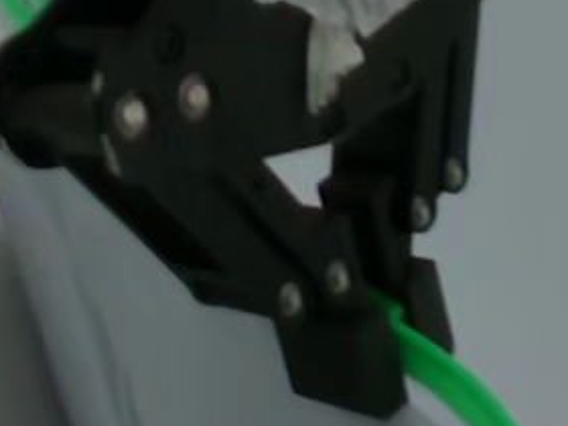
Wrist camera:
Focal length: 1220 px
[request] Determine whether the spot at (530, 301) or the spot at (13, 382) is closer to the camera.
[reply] spot at (13, 382)
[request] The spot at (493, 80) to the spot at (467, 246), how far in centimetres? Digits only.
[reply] 6.2
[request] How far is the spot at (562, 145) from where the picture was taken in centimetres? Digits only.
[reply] 43.3
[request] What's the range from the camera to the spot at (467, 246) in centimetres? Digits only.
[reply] 44.1
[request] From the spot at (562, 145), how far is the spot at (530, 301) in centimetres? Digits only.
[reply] 5.6
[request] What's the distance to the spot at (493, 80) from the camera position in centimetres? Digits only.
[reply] 44.7
